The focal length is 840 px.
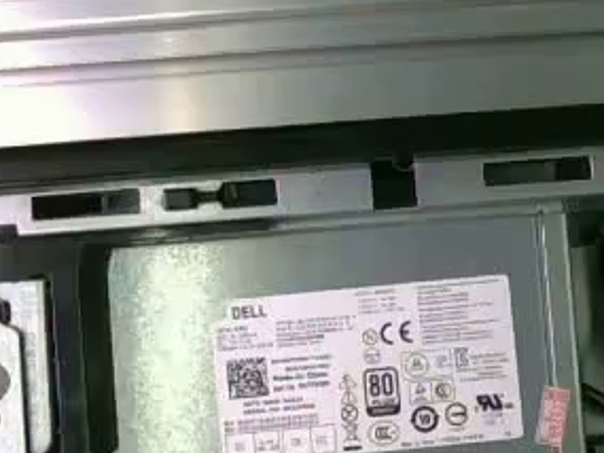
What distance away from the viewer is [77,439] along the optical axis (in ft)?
0.694

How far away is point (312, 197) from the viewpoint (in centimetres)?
21.0

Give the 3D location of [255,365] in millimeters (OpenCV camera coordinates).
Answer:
(-12, 36, 217)

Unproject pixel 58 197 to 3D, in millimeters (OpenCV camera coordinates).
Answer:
(-59, -7, 216)

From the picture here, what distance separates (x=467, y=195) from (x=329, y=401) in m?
0.063

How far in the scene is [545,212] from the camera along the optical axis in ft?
0.695

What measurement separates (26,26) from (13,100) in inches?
1.35

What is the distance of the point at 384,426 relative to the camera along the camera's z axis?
0.212 m

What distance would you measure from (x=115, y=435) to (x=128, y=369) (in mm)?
17

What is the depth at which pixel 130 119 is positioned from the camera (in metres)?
0.391

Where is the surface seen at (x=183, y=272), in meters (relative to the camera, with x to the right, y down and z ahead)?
(-0.030, 0.012, 0.220)

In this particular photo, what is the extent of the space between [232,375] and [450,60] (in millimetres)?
214

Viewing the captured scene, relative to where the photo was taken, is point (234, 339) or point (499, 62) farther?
point (499, 62)

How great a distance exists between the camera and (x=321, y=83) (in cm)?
38.3

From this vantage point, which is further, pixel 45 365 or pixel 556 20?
pixel 556 20

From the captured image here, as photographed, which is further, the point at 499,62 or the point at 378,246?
the point at 499,62

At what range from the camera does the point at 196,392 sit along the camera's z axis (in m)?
0.218

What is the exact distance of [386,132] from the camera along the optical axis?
0.208 meters

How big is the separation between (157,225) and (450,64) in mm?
206

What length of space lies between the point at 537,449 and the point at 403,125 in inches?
3.52

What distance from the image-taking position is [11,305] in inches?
8.31
